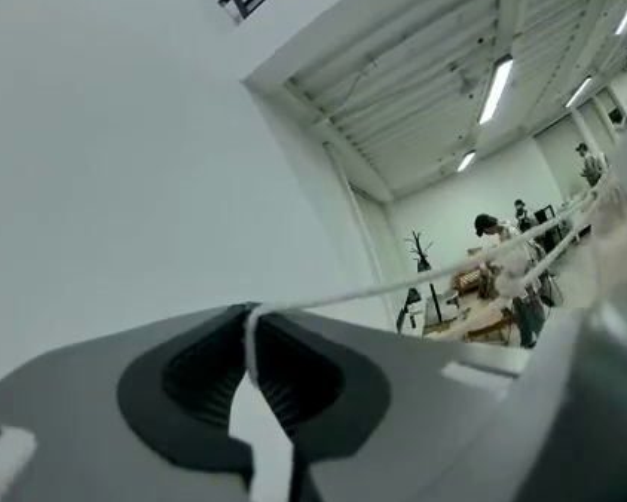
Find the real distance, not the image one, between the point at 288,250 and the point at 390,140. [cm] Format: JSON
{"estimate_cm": 270.9}
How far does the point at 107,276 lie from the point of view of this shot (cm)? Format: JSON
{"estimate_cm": 27.3}
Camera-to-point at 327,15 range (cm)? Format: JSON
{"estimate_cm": 67.3}
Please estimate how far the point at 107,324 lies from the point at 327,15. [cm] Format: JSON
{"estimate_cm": 129.2}
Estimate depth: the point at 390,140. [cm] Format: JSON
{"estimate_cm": 280.5}
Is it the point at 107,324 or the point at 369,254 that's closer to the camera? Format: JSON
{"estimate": "point at 107,324"}
